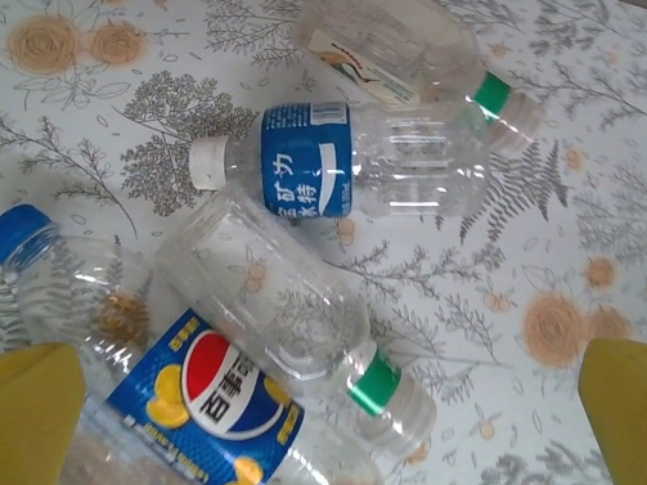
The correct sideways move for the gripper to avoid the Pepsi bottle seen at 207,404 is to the right.
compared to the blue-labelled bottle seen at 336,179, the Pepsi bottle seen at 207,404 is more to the left in this shot.
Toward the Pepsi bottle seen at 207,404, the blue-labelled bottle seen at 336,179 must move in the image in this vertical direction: down.
